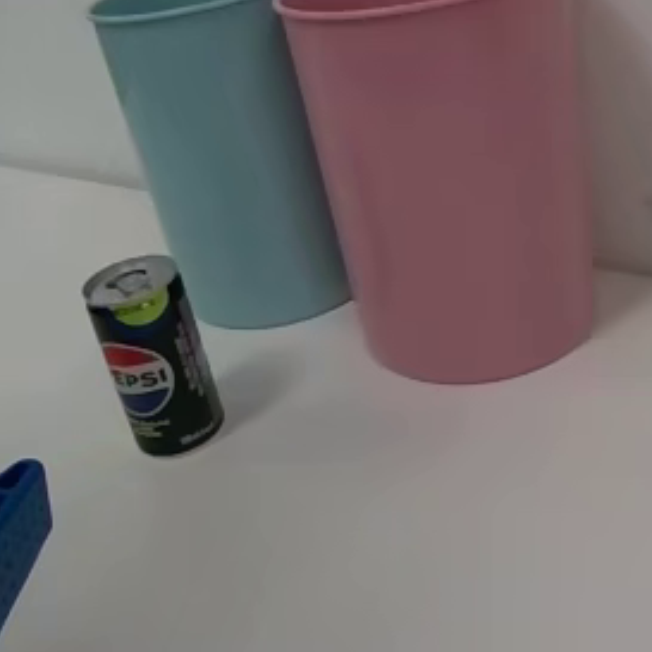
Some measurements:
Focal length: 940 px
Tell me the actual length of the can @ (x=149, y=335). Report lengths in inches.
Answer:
4.4in end to end.
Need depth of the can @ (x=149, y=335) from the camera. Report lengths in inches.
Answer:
The depth is 19.4in.
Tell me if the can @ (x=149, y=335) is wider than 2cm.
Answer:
Yes.
